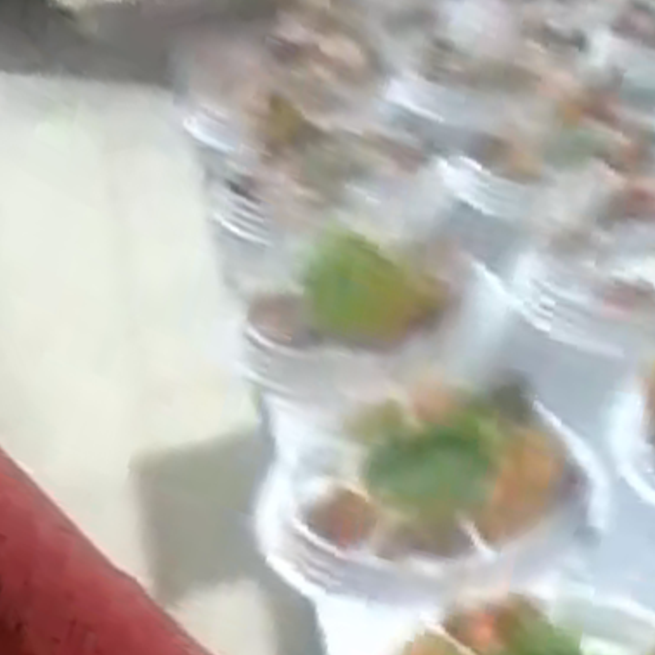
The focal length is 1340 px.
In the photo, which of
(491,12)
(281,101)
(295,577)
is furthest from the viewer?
(491,12)

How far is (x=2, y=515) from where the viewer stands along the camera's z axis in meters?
0.30

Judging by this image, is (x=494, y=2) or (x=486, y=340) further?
(x=494, y=2)

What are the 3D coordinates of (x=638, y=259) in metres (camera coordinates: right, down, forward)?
(0.271, -0.061, 1.160)

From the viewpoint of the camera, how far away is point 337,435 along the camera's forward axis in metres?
0.96

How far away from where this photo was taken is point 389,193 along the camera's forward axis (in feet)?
4.44

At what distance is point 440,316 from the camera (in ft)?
3.68

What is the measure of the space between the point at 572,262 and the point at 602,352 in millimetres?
143

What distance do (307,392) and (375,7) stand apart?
0.81 metres

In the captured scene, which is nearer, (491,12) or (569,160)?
(569,160)

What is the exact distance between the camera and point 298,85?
1500 millimetres

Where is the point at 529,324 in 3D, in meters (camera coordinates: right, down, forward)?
(0.162, -0.003, 1.068)

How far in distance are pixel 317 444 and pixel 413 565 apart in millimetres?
176

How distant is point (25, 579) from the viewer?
12.16 inches

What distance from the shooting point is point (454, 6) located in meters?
1.78

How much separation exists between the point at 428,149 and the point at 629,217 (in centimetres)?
23.0

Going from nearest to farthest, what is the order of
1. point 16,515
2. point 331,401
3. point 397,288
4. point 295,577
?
1. point 16,515
2. point 295,577
3. point 331,401
4. point 397,288

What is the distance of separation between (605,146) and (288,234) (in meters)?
0.34

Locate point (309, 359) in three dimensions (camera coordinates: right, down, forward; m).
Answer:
(-0.014, 0.026, 1.063)

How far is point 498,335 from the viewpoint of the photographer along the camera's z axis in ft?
3.51

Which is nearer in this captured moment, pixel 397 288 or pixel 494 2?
pixel 397 288

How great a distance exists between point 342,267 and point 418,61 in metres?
0.45

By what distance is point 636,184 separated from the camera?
1276 millimetres
